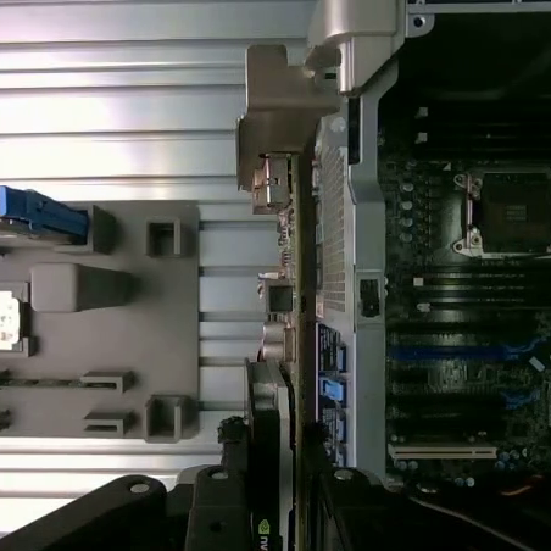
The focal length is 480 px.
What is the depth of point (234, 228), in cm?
41.8
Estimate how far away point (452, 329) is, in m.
0.397
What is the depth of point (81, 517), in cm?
8.8
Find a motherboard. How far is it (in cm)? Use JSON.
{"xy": [511, 198], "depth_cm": 39.2}
